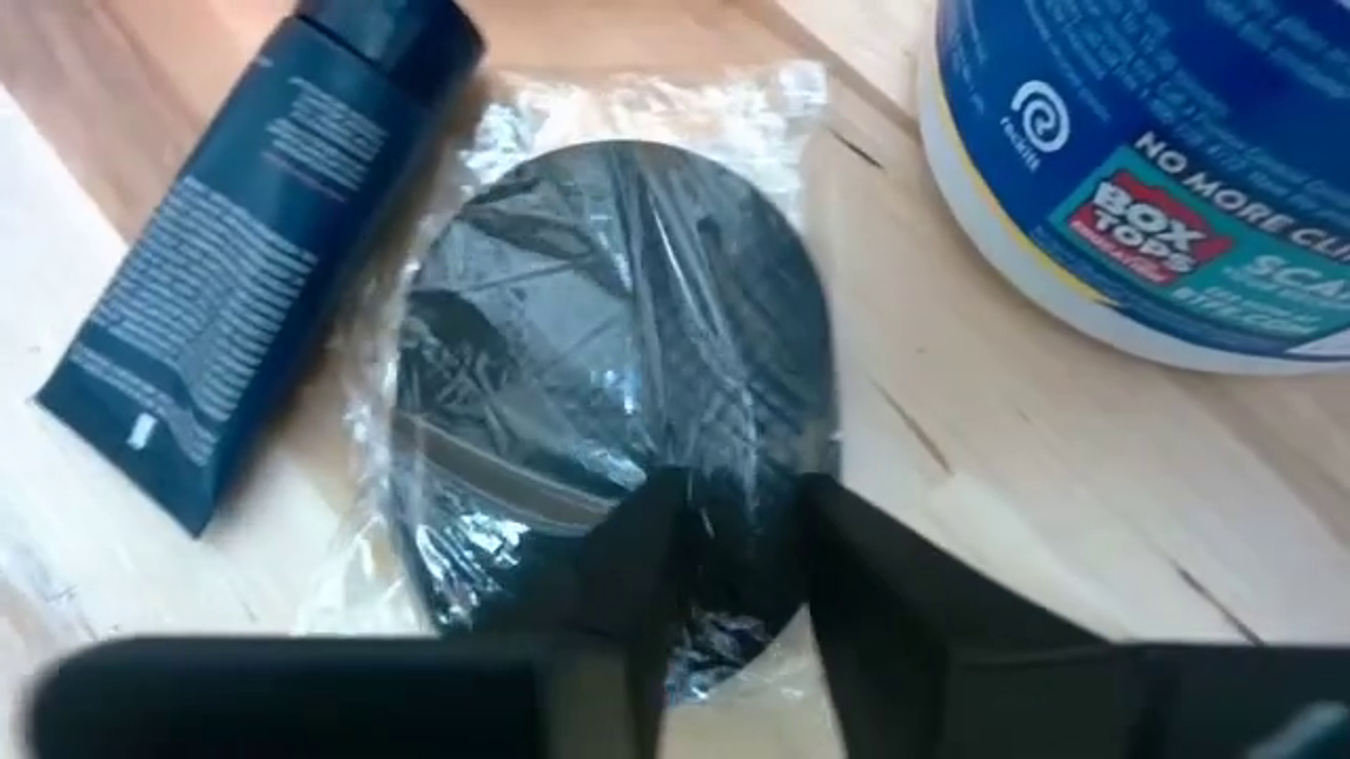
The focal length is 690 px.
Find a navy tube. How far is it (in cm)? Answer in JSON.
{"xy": [264, 245], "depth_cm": 9.9}
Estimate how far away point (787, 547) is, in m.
0.092
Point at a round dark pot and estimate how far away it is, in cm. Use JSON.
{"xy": [612, 380], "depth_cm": 9.5}
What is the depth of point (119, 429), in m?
0.099
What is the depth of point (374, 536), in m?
0.098
